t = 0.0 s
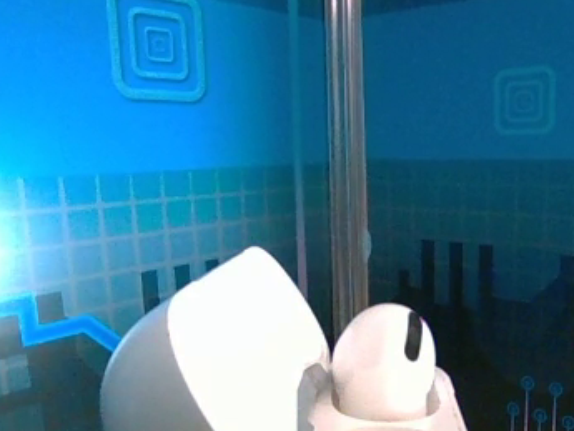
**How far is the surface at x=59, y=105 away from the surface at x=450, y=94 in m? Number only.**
0.444

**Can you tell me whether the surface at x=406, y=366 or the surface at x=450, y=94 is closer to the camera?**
surface at x=406, y=366

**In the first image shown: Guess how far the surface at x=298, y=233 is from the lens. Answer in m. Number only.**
0.877

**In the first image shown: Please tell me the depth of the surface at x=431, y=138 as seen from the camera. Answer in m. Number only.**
0.826

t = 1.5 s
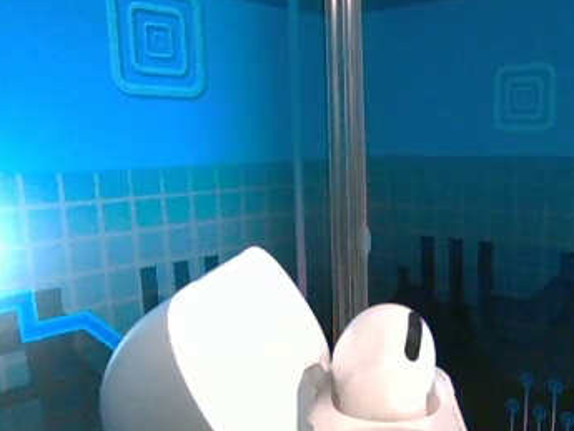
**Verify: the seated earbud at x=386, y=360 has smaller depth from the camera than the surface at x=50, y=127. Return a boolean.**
True

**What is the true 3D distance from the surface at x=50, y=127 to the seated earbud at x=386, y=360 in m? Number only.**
0.618

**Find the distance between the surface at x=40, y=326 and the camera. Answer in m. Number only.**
0.640

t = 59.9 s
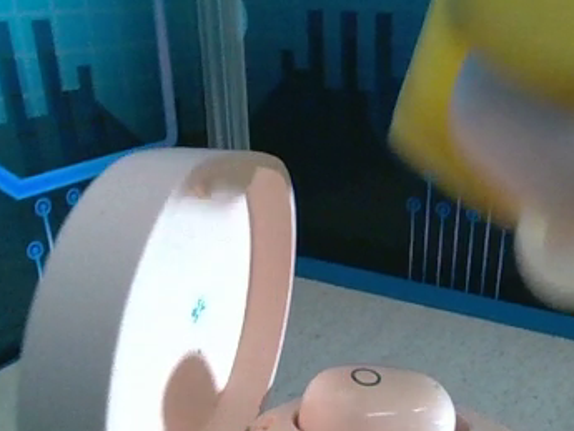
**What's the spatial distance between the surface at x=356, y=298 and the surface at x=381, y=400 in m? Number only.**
0.648

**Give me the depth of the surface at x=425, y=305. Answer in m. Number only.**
0.718

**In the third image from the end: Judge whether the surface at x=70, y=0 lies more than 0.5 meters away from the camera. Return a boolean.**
True

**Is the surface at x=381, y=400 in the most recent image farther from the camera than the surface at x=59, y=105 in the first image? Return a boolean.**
False

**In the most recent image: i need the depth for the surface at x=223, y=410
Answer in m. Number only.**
0.091

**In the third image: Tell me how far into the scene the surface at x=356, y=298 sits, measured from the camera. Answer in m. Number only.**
0.721

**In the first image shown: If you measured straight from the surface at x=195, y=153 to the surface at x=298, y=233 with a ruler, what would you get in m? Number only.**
0.191

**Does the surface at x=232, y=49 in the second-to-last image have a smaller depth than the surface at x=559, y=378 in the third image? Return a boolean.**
False

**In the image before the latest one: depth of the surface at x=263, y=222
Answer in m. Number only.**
0.834

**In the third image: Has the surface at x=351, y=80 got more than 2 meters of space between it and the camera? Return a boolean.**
False

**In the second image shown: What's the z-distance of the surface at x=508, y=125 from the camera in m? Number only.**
0.751

